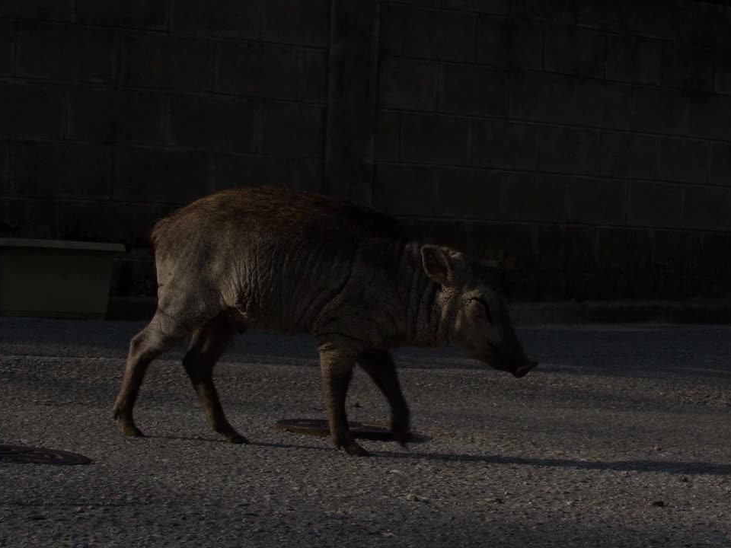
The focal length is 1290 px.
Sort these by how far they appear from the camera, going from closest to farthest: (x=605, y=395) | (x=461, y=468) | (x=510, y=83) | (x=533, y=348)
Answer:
(x=461, y=468)
(x=605, y=395)
(x=533, y=348)
(x=510, y=83)

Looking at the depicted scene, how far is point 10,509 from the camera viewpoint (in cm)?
406

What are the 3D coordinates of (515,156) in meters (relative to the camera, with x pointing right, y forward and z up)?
(1.40, 12.02, 1.09)

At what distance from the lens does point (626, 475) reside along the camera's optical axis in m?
5.39

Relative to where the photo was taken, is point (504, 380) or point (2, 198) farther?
point (2, 198)

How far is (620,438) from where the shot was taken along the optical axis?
256 inches

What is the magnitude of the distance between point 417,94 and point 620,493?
7069 millimetres

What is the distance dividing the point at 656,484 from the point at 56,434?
261 cm

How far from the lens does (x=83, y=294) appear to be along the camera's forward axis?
9998 mm

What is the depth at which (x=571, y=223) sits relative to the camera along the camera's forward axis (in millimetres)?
12330

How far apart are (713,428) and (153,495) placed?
3648 millimetres

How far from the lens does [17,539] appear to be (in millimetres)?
3709

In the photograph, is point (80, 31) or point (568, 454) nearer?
point (568, 454)

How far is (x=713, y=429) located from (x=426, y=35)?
5669mm

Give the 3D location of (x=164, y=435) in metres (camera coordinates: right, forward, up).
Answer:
(-0.92, 5.86, -0.74)

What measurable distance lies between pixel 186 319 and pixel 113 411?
78 cm

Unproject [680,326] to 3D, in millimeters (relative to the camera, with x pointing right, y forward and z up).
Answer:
(2995, 12338, -504)

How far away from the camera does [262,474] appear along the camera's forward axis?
4.96 m

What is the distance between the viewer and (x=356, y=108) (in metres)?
11.3

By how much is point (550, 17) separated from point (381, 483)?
26.5 ft

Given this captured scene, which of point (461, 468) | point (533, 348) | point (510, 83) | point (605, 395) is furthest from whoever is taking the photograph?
point (510, 83)

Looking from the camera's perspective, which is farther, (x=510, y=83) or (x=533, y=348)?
(x=510, y=83)

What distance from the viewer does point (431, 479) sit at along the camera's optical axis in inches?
198
